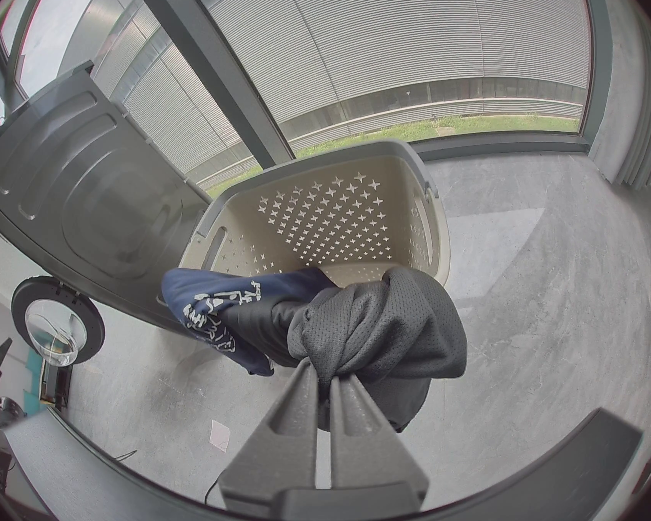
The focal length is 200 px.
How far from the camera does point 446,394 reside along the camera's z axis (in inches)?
13.32

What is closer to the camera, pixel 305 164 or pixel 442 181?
pixel 305 164

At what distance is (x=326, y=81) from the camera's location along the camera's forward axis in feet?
1.77

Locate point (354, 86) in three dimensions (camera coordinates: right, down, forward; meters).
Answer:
(0.105, -0.604, 0.549)

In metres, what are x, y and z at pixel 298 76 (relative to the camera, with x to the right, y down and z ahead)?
(-0.090, -0.635, 0.526)

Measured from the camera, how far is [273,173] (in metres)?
0.33

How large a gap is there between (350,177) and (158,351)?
105.6 cm

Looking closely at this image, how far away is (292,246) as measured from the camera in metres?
0.52

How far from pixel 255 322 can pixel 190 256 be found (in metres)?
0.20

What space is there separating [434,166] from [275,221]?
25.45 inches

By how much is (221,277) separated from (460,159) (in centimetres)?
88.8

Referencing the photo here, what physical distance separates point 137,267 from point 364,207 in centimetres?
51.5

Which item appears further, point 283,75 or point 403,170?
point 283,75

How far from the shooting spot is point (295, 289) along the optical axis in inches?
15.91

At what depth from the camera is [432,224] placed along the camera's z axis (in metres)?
0.19

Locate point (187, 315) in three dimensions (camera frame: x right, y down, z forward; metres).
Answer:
(-0.173, 0.071, 0.216)

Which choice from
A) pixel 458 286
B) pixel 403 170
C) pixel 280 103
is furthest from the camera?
pixel 280 103

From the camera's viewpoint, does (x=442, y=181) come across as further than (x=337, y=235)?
Yes

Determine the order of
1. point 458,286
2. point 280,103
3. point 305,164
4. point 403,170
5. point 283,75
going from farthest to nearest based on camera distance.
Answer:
point 280,103 > point 283,75 > point 458,286 > point 305,164 > point 403,170

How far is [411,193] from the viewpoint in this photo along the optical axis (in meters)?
0.27

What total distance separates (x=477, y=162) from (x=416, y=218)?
64.2 centimetres

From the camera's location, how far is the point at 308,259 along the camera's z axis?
1.869 feet

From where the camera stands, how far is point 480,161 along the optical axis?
0.60 metres
